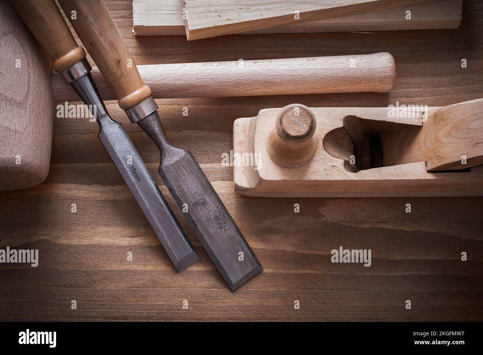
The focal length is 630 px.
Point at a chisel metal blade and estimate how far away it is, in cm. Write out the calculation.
Position in the image: (138, 179)
Edge pixels: (79, 78), (188, 266)
Span in the image = √((188 - 79)² + (266 - 78)²) = 217 px
Actual span ≈ 13.5 cm
Distance = focal length × actual span / span in the image = 630 × 13.5 / 217 = 39.2 cm
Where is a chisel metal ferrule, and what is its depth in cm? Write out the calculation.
Position in the image: (141, 109)
Edge pixels: (129, 117), (155, 102)
Span in the image = √((155 - 129)² + (117 - 102)²) = 30 px
Actual span ≈ 1.9 cm
Distance = focal length × actual span / span in the image = 630 × 1.9 / 30 = 39.9 cm
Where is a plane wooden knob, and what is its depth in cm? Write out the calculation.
Position in the image: (292, 136)
Edge pixels: (285, 166), (301, 104)
Span in the image = √((301 - 285)² + (166 - 104)²) = 64 px
Actual span ≈ 3.6 cm
Distance = focal length × actual span / span in the image = 630 × 3.6 / 64 = 35.4 cm
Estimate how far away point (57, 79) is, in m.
0.396
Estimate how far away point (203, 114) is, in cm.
42.4
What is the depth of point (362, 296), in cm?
40.1
